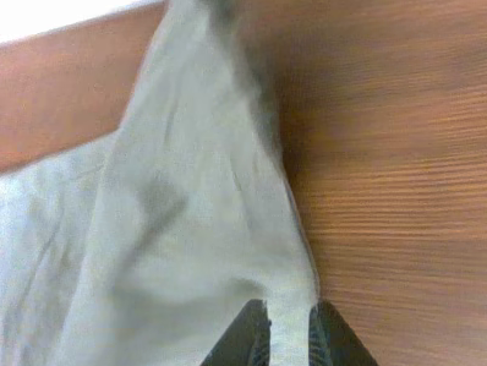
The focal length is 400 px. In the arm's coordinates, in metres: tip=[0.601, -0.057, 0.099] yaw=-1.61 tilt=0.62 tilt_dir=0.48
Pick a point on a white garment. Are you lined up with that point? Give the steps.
White garment: pixel (86, 267)
Spot straight below the gripper: (360, 268)
Offset right in the picture ≈ -0.172 m
Offset up in the picture ≈ -0.009 m
Picture right, in the arm's axes = (cos(yaw), sin(yaw)) = (cos(-1.61), sin(-1.61)) = (-0.039, -0.999)
Picture up, in the arm's axes = (-sin(yaw), cos(yaw)) = (0.999, -0.039)
Move = offset right × picture right + offset up × picture up = -0.172 × (-0.039, -0.999) + (-0.009) × (0.999, -0.039) = (-0.002, 0.172) m
New position = tip + move = (0.601, -0.057) + (-0.002, 0.172) = (0.599, 0.115) m
Distance to move = √((-0.002)² + 0.172²) = 0.172 m
Lined up (within 0.02 m)? 0.172 ≥ 0.02, so no
